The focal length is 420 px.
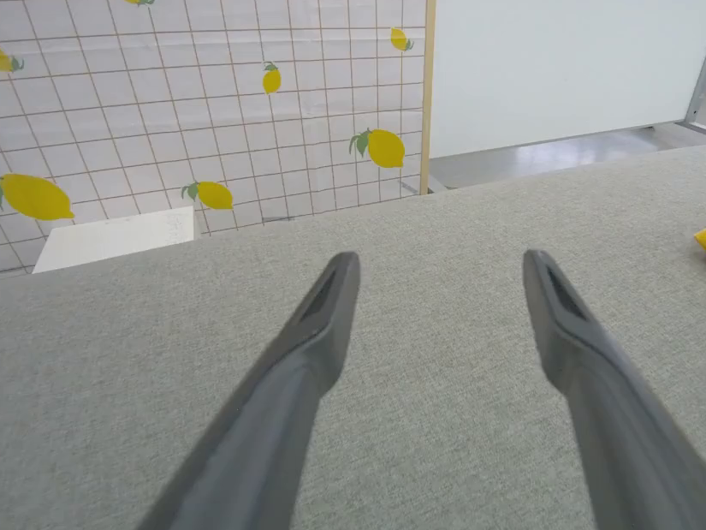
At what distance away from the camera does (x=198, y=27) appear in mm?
642

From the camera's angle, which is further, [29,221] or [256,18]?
[29,221]

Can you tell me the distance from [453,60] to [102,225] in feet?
2.65

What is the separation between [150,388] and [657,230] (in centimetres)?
35.5

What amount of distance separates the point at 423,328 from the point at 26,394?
196mm

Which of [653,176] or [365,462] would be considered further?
[653,176]

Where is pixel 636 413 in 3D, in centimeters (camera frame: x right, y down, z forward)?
(4.4, 2.4, 6.0)

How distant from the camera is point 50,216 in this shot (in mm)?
747

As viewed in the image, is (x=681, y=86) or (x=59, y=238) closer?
(x=59, y=238)

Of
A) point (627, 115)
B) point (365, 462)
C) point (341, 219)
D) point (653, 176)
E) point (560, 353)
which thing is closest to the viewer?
point (560, 353)

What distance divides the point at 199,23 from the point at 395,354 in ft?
2.09

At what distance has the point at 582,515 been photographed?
151 millimetres

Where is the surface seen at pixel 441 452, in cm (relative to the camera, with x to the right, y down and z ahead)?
(3.7, 7.9, 17.7)

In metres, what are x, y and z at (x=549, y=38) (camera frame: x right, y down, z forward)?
(0.514, -0.599, 0.997)

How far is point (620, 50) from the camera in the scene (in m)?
1.08

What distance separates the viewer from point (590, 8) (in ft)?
3.21

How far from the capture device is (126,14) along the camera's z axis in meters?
0.61

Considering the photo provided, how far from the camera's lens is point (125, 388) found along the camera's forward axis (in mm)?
222

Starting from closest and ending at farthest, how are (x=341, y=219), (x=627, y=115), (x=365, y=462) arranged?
(x=365, y=462)
(x=341, y=219)
(x=627, y=115)

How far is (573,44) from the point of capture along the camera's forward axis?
3.361 feet

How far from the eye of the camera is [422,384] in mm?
203

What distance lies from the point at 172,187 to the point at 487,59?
77.5cm

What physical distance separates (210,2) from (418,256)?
0.57m
